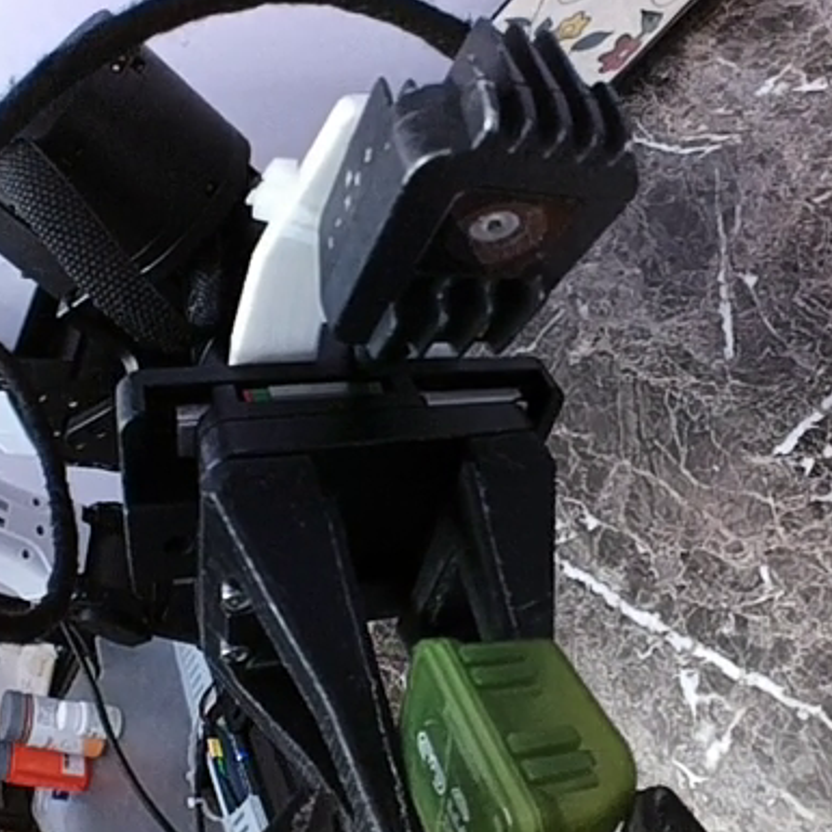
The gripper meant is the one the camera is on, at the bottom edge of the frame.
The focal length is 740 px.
Along its own axes, the gripper should go toward the green pill organizer at pixel (515, 759) by four millimetres to the right and eleven millimetres up.
The scene depth at the green pill organizer at pixel (515, 759) is ninety-one millimetres.
